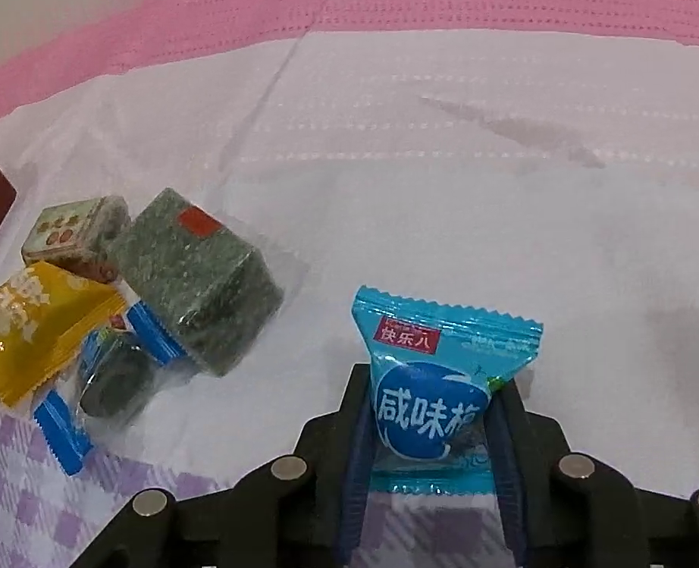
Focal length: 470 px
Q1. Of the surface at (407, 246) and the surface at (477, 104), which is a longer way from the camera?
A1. the surface at (477, 104)

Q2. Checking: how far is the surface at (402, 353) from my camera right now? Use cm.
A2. 10.3 centimetres

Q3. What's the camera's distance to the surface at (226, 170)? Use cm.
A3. 20.6 centimetres

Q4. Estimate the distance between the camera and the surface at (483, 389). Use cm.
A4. 9.6 centimetres

